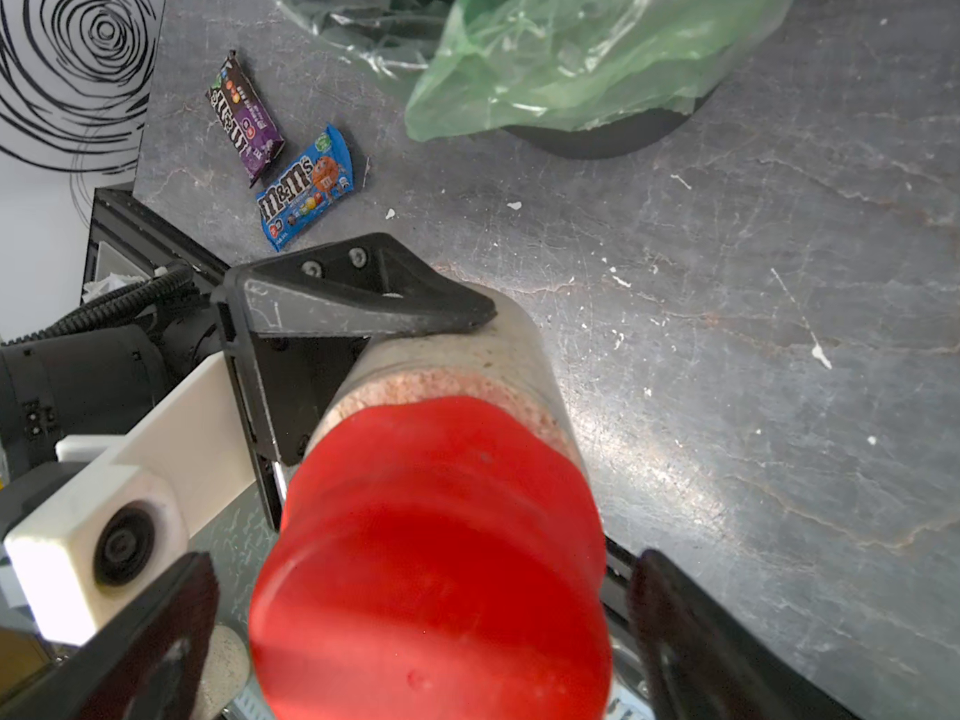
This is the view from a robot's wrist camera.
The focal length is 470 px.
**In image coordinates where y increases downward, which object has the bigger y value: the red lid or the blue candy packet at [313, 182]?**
the red lid

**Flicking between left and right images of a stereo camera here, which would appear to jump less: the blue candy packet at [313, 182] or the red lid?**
the blue candy packet

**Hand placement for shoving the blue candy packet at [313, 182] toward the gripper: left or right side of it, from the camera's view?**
left

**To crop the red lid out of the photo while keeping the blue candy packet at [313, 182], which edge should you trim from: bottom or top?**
bottom

